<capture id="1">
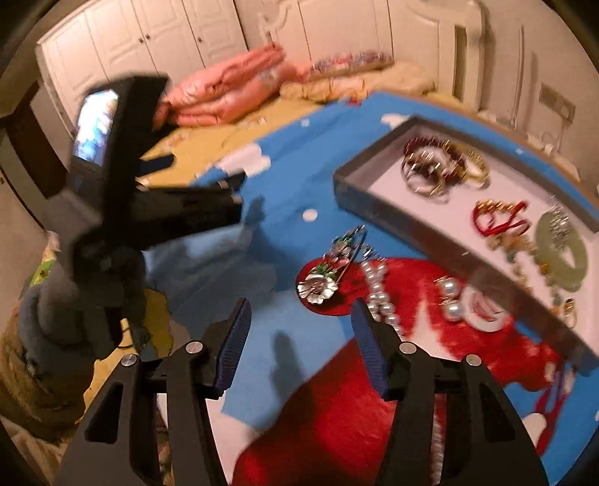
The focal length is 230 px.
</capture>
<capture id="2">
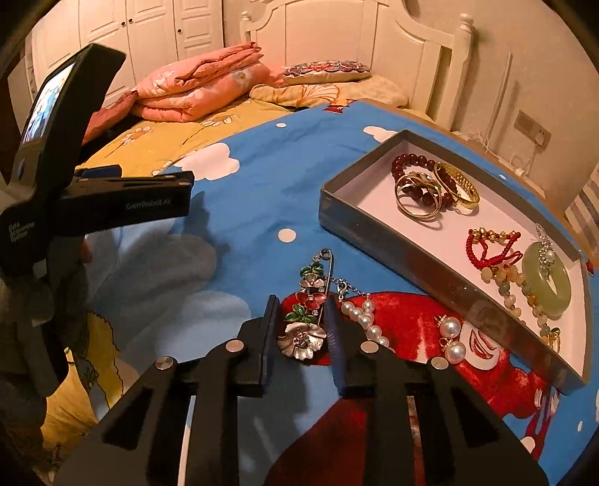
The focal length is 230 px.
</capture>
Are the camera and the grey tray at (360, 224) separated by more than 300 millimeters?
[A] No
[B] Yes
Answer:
A
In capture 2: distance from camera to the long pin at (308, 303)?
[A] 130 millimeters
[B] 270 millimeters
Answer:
A
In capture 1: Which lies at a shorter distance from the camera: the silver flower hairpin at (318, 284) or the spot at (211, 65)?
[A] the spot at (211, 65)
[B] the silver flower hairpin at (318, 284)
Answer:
B
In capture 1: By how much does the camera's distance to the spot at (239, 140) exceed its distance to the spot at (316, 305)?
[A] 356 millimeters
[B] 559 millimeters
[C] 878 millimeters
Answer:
B
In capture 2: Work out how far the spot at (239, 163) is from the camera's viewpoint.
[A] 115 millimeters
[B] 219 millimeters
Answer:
B
